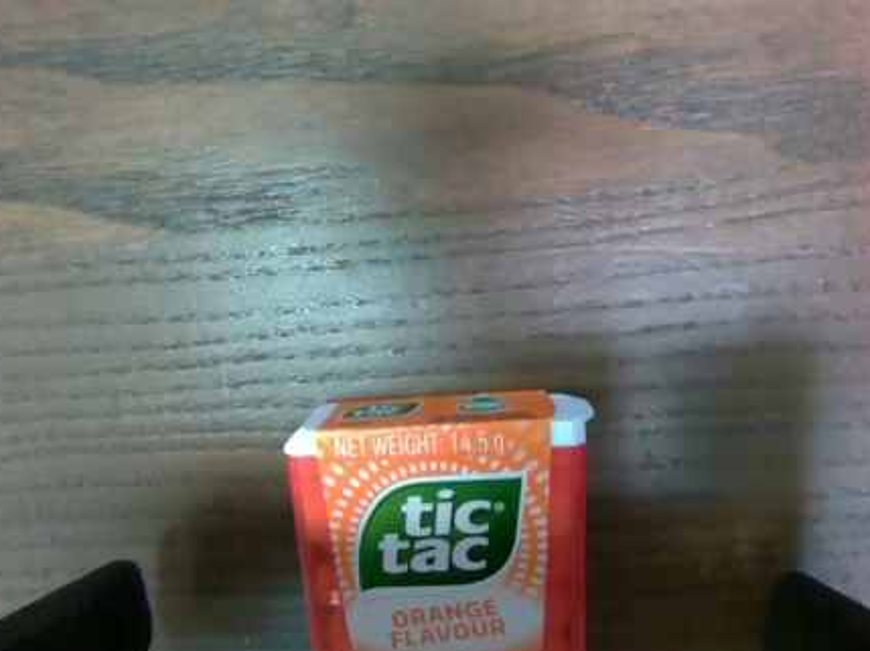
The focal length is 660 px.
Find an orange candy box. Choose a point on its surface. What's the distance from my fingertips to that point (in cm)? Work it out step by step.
Where the fingertips would meet: at (443, 610), depth ≈ 9.6 cm
Orange candy box: at (437, 477), depth ≈ 8.2 cm
Ahead = object depth − fingertip depth = 8.2 − 9.6 = -1.4 cm
Right of the fingertips ≈ -0.1 cm
Down from the fingertips ≈ -2.2 cm
Straight-line distance = √(ahead² + right² + down²) = √((-1.4)² + (-0.1)² + (-2.2)²) = 2.6 cm
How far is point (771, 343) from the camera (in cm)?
9.3
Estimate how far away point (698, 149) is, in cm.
8.9
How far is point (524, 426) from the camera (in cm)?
8.1
